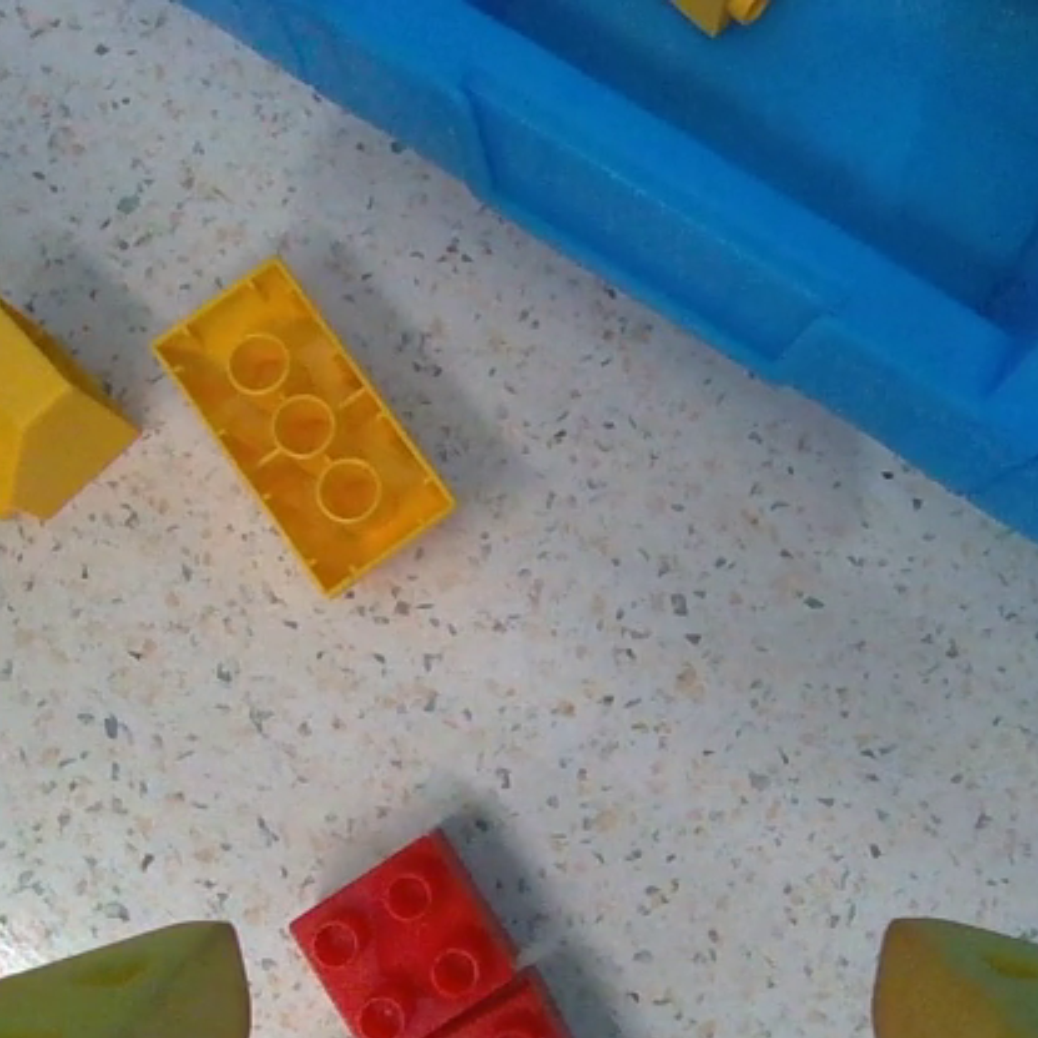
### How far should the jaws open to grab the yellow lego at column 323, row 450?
about 3.0cm

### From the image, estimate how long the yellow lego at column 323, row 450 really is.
about 6.2cm

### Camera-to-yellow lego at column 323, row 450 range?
about 19.2cm

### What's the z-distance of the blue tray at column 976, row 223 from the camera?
about 21.1cm

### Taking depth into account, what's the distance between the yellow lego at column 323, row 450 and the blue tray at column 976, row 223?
about 14.8cm

